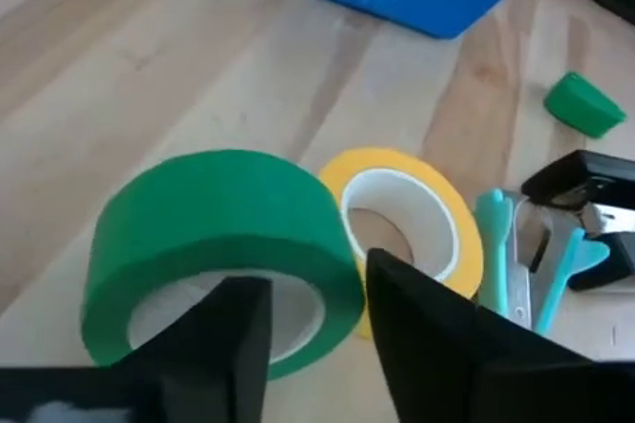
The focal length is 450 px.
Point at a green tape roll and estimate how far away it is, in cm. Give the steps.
Pixel: (225, 214)
Endpoints: (92, 250), (357, 272)
Size in pixels = sqrt((357 - 92)^2 + (272 - 250)^2) = 266 px
Actual size: about 5.6 cm
Distance = focal length * actual size / size in pixels = 450 * 5.6 / 266 = 9.5 cm
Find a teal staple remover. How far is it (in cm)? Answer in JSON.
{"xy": [524, 287], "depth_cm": 16.0}
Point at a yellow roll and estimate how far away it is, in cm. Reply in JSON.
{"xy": [379, 179], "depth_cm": 15.7}
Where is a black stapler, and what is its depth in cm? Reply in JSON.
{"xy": [588, 179], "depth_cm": 18.5}
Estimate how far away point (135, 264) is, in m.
0.084
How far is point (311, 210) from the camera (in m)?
0.097
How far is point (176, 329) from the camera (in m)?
0.068
